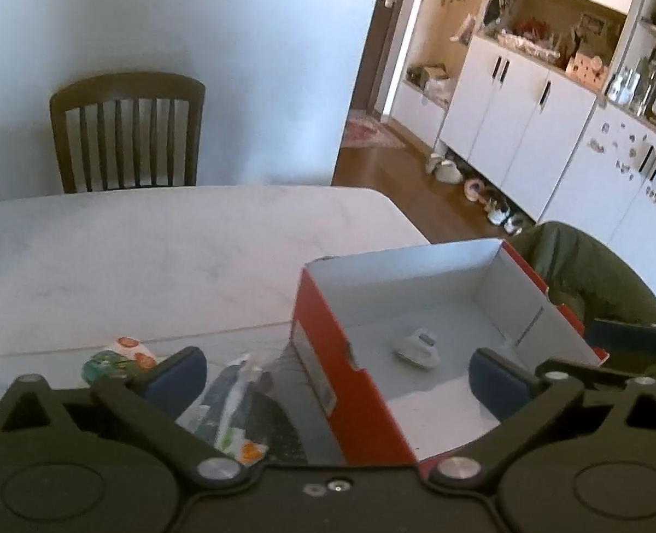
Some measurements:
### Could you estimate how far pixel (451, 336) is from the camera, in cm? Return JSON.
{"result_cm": 44.5}

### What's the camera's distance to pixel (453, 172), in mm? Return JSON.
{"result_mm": 2417}

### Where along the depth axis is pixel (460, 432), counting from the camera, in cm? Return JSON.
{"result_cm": 35.3}

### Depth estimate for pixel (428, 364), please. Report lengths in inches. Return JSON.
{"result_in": 15.8}

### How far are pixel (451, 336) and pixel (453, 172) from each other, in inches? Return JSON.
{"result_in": 86.1}

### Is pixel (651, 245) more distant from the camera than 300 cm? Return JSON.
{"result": false}

